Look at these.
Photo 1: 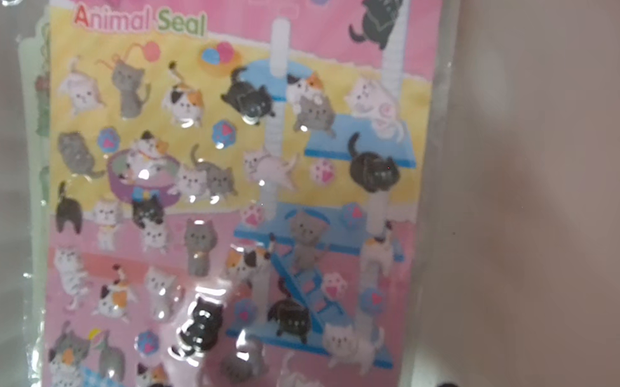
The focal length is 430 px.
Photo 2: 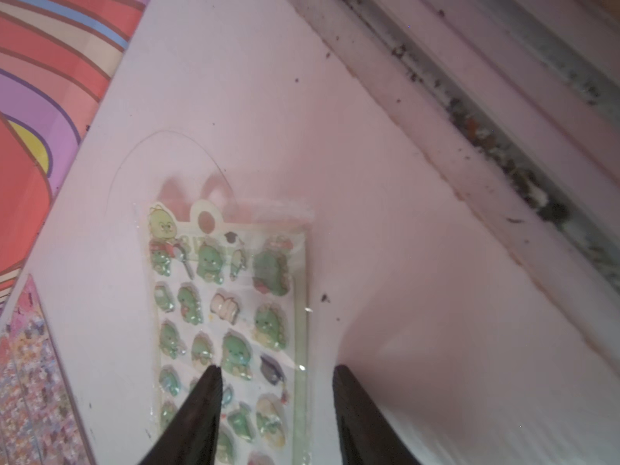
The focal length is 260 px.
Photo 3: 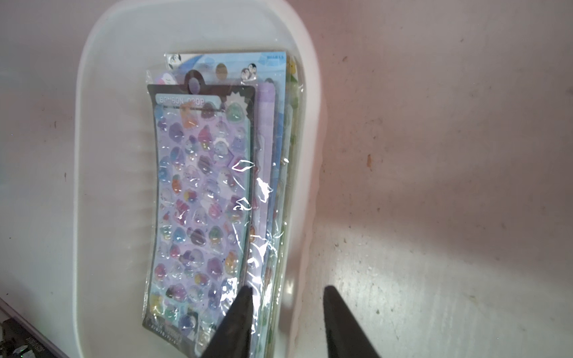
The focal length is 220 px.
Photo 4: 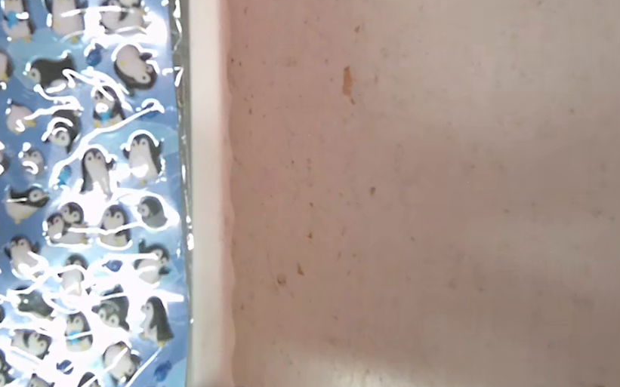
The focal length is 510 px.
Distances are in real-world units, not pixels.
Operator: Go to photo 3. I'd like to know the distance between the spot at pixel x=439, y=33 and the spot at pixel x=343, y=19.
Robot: 5.5 centimetres
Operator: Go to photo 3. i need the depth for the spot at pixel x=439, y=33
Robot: 12.1 centimetres
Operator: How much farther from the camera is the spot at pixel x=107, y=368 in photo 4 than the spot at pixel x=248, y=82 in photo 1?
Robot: 3.9 centimetres
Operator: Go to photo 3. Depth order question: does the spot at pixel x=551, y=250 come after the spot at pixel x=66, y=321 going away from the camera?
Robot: no
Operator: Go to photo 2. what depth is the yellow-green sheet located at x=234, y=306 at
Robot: 12.3 centimetres
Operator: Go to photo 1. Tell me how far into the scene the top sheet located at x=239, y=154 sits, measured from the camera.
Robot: 10.9 centimetres
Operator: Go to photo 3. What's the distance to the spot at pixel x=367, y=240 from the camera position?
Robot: 14.6 centimetres
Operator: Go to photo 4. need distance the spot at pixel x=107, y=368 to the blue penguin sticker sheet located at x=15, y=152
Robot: 6.4 centimetres
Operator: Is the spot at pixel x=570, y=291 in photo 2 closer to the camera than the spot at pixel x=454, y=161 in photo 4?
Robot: yes
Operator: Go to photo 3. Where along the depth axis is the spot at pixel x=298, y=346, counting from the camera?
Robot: 17.1 centimetres
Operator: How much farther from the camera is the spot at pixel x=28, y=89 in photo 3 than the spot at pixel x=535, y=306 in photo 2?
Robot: 22.7 centimetres
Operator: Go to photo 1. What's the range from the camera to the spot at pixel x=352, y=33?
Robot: 10.1 centimetres
